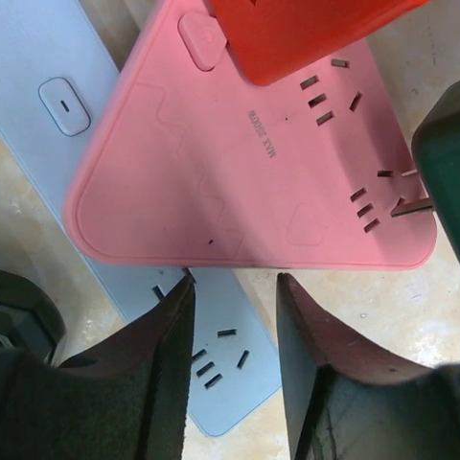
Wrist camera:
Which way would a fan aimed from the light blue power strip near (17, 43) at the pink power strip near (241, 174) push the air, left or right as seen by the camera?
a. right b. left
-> a
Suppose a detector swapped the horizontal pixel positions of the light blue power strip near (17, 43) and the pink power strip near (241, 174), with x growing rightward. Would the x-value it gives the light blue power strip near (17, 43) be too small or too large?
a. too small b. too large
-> b
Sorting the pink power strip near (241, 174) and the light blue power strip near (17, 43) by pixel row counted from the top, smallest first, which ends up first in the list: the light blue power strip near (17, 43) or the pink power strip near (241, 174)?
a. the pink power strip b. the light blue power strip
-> b
